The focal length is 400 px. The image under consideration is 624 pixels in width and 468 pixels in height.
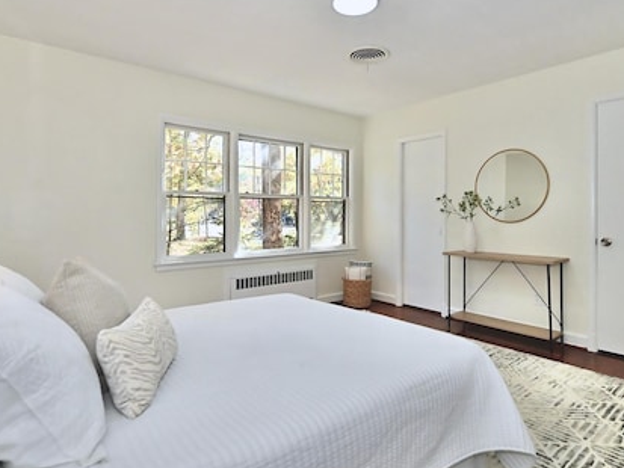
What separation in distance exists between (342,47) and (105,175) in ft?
7.44

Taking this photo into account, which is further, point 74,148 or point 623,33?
point 74,148

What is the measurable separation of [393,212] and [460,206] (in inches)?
37.7

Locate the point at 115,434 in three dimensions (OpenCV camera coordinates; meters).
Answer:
(-0.53, 0.54, 1.13)

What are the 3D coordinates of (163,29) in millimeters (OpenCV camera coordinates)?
(-1051, -1474, 2831)

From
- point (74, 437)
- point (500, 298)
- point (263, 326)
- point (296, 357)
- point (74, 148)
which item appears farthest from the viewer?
point (500, 298)

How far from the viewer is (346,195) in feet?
17.3

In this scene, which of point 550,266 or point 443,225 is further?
point 443,225

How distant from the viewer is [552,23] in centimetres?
262

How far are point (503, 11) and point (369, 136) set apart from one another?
2840 millimetres

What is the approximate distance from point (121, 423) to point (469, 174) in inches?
153

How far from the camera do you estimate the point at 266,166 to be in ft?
14.8

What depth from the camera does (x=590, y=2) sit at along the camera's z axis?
7.67 feet

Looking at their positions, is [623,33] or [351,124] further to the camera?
[351,124]

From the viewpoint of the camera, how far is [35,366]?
1021 millimetres

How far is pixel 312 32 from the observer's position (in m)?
2.80

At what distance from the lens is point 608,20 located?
8.42ft

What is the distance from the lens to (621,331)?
3.16 meters

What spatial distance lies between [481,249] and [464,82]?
1.71 meters

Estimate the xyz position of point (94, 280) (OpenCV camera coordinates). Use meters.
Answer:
(-0.82, 0.17, 1.57)

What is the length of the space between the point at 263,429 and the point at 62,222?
9.61ft

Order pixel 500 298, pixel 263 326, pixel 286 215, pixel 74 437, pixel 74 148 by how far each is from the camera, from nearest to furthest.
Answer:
pixel 74 437, pixel 263 326, pixel 74 148, pixel 500 298, pixel 286 215

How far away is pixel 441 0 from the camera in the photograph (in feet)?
7.71
